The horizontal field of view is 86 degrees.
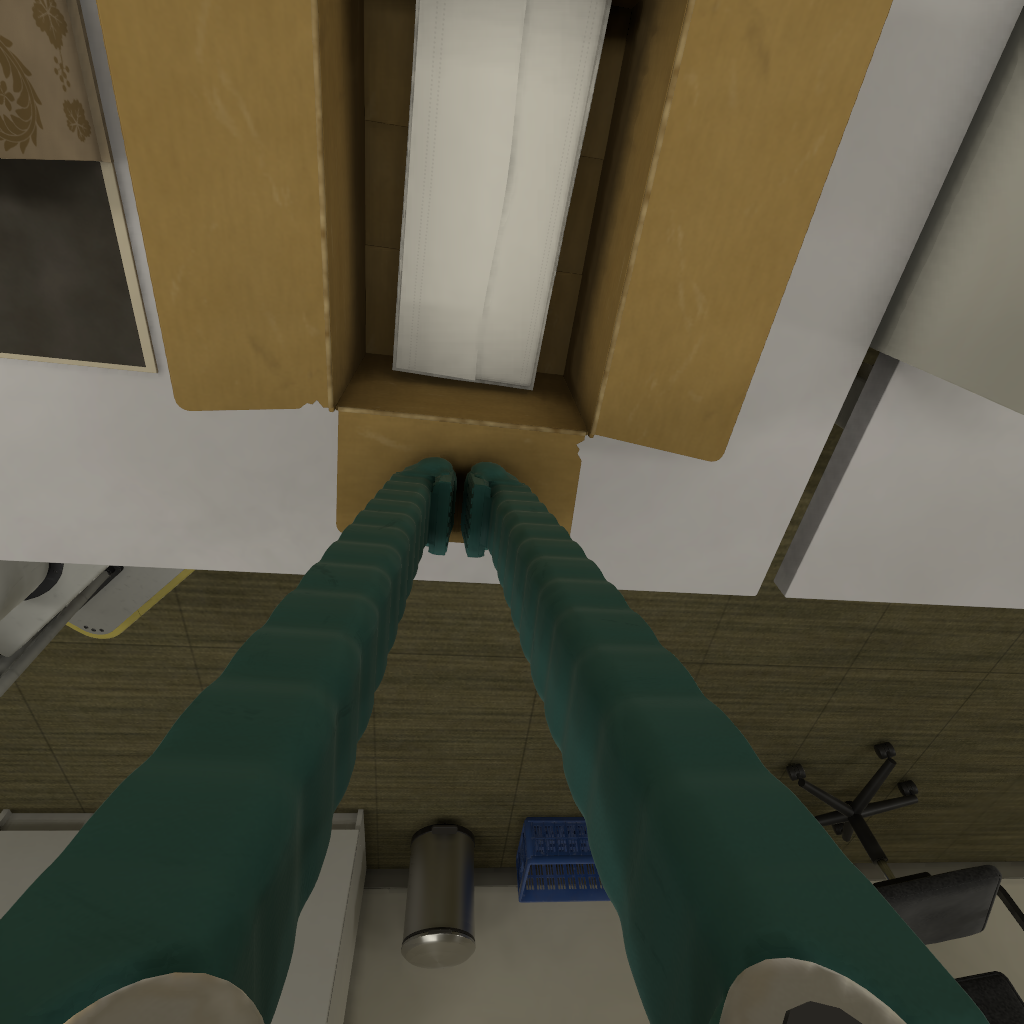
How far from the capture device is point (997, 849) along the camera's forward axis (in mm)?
2481

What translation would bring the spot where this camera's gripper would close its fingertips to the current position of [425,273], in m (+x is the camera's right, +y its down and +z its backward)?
(-0.020, -0.133, -0.012)

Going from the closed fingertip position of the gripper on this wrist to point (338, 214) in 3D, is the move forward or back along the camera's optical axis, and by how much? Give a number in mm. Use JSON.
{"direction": "back", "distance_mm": 33}

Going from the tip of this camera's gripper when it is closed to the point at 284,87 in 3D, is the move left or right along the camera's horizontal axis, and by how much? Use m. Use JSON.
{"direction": "left", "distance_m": 0.060}

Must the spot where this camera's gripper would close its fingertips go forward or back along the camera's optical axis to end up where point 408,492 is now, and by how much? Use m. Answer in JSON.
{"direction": "back", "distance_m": 0.059}

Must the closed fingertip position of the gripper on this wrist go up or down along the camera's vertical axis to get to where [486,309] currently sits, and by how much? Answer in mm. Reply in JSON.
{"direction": "up", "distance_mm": 117}

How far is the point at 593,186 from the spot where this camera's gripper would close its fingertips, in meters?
0.217

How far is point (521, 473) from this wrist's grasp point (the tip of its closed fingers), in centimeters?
4.1

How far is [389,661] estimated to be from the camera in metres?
1.601

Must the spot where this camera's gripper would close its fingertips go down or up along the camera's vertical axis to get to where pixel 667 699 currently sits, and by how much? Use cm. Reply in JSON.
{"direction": "down", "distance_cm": 3.9}

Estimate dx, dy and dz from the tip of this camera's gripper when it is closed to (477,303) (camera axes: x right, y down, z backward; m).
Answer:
(0.009, -0.120, -0.021)

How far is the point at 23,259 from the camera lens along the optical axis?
340 millimetres

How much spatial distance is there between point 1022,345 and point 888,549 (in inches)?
10.03

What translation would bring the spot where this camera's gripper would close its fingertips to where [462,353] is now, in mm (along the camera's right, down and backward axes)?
(-1, -95, -37)

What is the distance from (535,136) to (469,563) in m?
0.323

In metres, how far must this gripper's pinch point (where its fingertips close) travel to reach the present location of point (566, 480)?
0.065

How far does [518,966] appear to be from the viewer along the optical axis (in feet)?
6.591

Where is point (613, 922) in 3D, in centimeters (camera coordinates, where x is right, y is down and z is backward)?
(40.3, 163.1, -216.4)

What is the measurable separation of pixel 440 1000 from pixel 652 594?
1652 millimetres

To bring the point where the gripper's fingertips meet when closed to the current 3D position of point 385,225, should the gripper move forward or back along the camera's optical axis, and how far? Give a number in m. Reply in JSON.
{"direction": "forward", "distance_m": 0.041}
